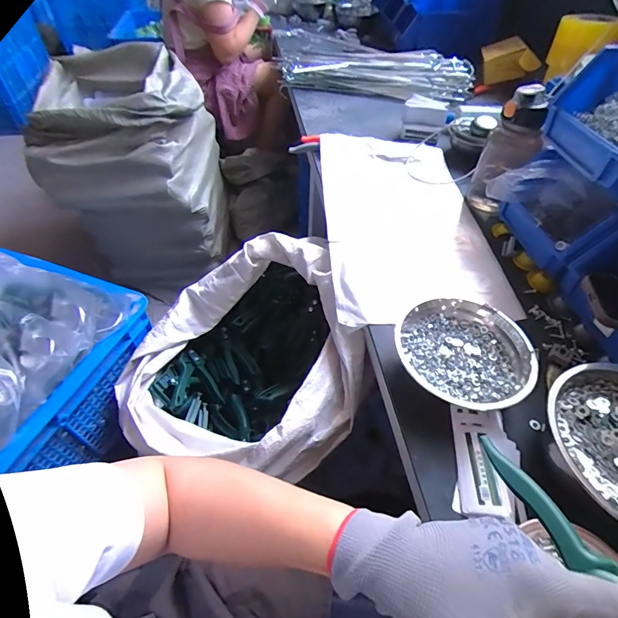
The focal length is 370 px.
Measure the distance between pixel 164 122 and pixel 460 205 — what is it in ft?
2.529

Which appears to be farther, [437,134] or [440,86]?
[440,86]

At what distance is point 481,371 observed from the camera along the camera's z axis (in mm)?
474

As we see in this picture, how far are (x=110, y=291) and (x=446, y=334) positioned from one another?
557mm

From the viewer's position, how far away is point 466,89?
1.141 metres

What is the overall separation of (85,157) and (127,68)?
36.3 centimetres

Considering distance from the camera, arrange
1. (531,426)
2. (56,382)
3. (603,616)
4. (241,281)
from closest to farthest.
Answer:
(603,616)
(531,426)
(56,382)
(241,281)

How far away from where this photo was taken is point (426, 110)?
905 mm

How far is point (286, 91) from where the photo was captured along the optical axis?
47.70 inches

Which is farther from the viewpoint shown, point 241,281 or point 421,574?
point 241,281

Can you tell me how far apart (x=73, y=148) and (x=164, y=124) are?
0.229 metres

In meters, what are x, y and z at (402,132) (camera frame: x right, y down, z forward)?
(0.238, -0.448, 0.939)

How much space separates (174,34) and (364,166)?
1.014 m

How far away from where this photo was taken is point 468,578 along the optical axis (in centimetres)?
20.0

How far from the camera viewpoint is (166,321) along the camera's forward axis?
27.26 inches

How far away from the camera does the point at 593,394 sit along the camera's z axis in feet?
1.386

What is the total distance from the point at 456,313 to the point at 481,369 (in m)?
0.083

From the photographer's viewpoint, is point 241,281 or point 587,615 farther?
point 241,281

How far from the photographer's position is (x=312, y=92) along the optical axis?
3.752ft

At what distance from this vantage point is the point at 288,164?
1.429m

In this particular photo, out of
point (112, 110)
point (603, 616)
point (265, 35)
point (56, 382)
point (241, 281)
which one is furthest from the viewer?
point (265, 35)

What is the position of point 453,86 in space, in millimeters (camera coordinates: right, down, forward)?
(440, -678, 1130)

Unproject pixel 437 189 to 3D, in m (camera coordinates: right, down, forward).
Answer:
(0.278, -0.259, 0.804)
